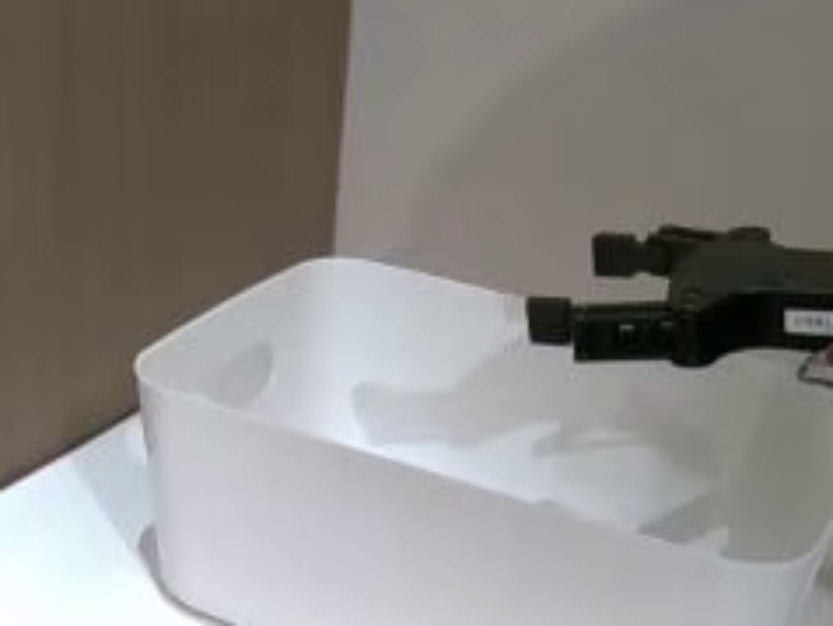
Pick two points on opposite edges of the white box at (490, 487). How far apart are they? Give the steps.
Actual size ≈ 29.2 cm
Opposite edges: (139, 366), (803, 596)
Size in pixels = √((803 - 139)² + (596 - 366)²) = 703 px
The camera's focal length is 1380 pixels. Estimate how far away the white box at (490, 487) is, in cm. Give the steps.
Depth = focal length · actual size / size in pixels = 1380 · 29.2 / 703 = 57.3 cm
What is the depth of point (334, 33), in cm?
88.3
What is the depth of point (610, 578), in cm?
51.3
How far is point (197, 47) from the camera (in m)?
0.755
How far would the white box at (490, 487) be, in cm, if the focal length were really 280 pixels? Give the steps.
Depth = focal length · actual size / size in pixels = 280 · 29.2 / 703 = 11.6 cm
